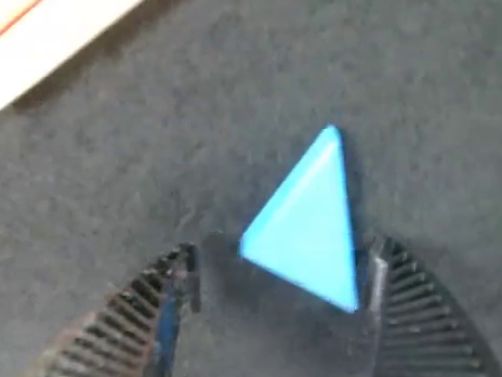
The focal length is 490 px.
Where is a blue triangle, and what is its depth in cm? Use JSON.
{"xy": [307, 222], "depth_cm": 11.5}
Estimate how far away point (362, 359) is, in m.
0.145
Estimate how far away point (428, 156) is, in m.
0.112
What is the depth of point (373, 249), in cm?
12.2
